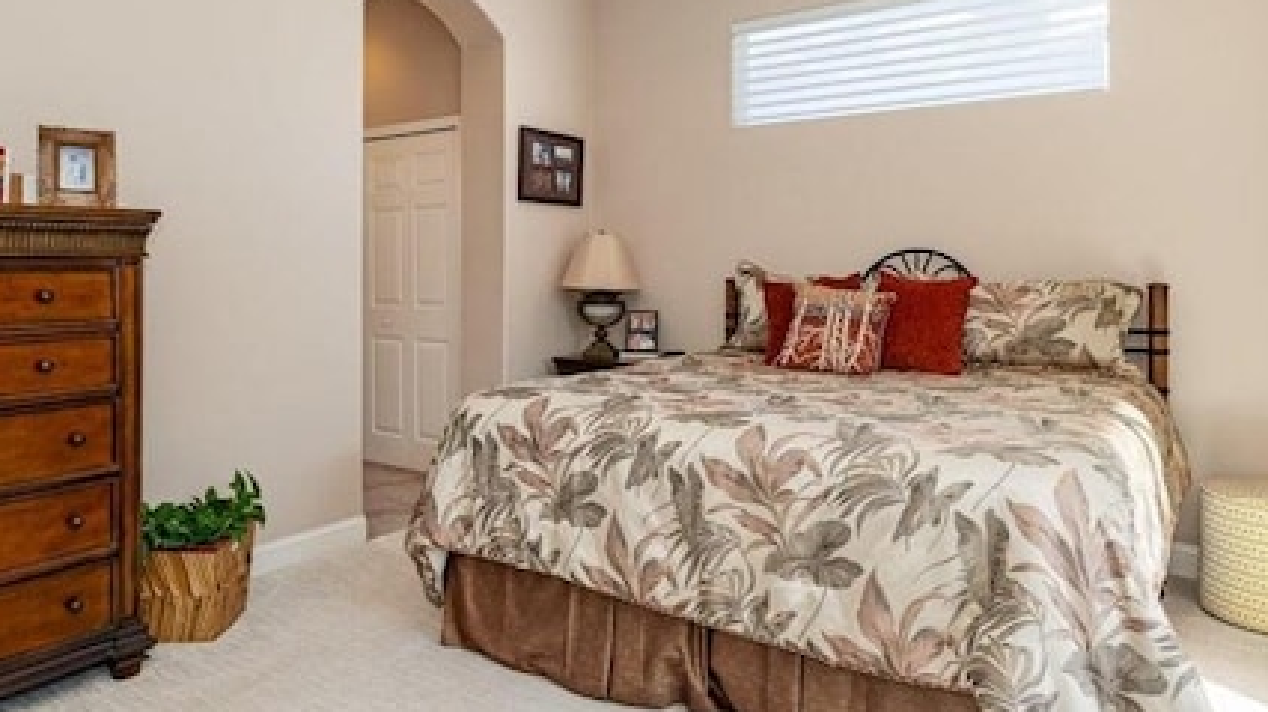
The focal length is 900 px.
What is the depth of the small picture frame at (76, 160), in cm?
267.8
